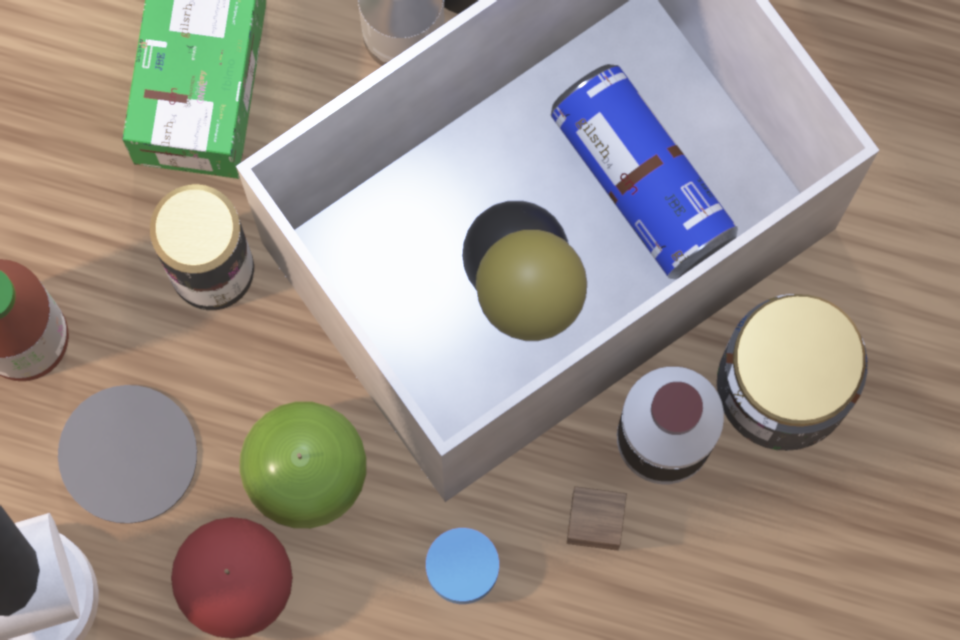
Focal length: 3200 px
1. What's the depth of the block at pixel (596, 518) in this frame in feet?
6.4
2. how far the block at pixel (596, 518) from the coaster at pixel (127, 454)
In feet, please.
1.0
3. How far off is the point at (519, 541) from the can at pixel (643, 170) in feet?
0.8
4. So how far away from us is the bottle at pixel (669, 425) in this picture in feet?
6.1
5. 3ft — is the can at pixel (643, 170) closer than that to the camera?
no
6. Estimate how far from the lens the coaster at pixel (127, 454) is. In feet, please.
6.5
7. Can you measure the point at (949, 613) to the bottle at pixel (669, 425) in feet?
0.8
8. Please determine how far apart the point at (333, 206) and the point at (635, 597) are. In feet, please.
1.0
